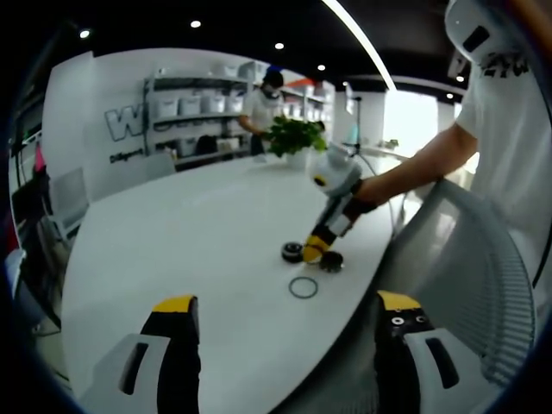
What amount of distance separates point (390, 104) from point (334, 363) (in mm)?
5698

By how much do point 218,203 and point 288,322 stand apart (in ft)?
1.496

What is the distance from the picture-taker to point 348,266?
31.0 centimetres

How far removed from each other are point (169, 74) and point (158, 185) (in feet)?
5.582

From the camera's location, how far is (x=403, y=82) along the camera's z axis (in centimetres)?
325.0

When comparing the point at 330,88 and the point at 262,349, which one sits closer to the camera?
the point at 262,349

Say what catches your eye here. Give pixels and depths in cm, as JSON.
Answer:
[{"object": "green plant", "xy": [294, 134], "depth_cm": 91.3}, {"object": "person", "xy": [263, 98], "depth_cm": 154.0}]

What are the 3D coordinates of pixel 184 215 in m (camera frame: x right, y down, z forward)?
(-0.294, 0.009, 0.494)

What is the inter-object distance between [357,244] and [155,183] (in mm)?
1027

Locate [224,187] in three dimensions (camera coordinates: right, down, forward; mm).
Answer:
(-237, -101, 724)

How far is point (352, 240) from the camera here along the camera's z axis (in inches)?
15.15

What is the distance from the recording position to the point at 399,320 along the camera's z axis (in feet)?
0.217

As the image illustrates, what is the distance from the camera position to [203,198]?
0.615 meters

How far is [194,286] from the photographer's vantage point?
0.846 feet

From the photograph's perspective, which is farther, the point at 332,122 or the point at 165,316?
the point at 332,122

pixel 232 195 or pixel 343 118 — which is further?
pixel 343 118

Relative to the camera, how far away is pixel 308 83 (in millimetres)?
3501

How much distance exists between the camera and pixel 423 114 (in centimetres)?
328.4
